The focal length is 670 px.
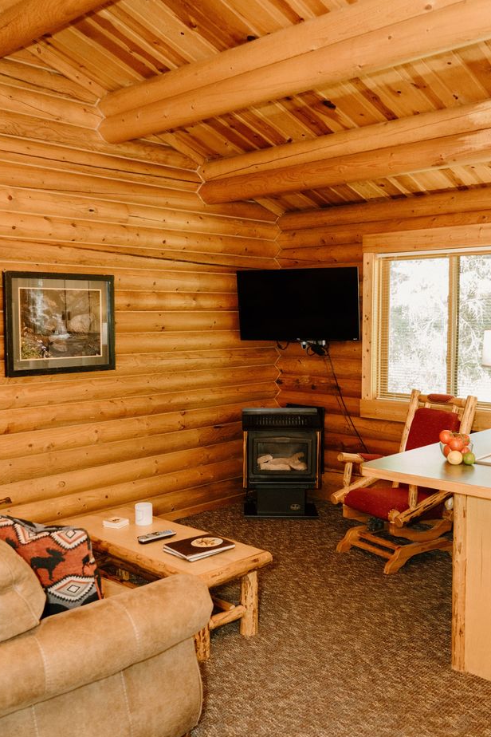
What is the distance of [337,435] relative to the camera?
19.8 ft

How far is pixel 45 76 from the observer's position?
14.6 feet

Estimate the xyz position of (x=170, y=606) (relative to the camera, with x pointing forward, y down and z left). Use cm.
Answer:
(235, 83, 26)

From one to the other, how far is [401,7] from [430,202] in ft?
7.76

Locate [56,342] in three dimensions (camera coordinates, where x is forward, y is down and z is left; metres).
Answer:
(4.55, -0.18, 1.27)

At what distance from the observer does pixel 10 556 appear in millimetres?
2038

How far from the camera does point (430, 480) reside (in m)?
2.97

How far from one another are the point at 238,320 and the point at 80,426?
1865 mm

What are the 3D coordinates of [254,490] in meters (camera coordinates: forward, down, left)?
(5.78, 1.05, -0.08)

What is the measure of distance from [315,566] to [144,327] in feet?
7.11

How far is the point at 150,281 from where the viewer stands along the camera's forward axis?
5.19 metres

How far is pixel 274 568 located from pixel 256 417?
1.46m

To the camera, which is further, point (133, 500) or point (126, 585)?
point (133, 500)

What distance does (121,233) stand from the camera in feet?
16.3

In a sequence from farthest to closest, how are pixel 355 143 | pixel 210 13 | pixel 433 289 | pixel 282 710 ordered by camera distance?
pixel 433 289
pixel 355 143
pixel 210 13
pixel 282 710

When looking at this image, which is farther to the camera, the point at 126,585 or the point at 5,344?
the point at 5,344

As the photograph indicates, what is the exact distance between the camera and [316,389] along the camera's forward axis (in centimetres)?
617

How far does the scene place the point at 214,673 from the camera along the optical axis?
313 centimetres

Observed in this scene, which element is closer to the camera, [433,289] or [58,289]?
[58,289]

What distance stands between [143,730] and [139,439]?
297 centimetres

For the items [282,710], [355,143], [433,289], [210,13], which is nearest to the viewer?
[282,710]

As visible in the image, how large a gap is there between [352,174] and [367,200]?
1.00 metres

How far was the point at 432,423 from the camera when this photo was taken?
4.65m
